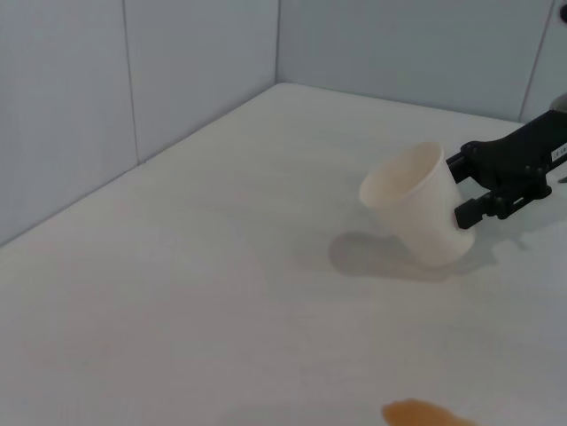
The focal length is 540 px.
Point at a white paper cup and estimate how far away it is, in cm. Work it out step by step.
Position in the image: (422, 209)
Opposite edges: (395, 157), (437, 264)
Span in pixels = sqrt((437 - 395)^2 + (264 - 157)^2) = 115 px
True span ≈ 9.9 cm
Depth = focal length * true span / span in pixels = 540 * 9.9 / 115 = 46.5 cm
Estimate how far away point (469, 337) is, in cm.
40.7
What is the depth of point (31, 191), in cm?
47.8
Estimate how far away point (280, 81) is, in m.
0.93
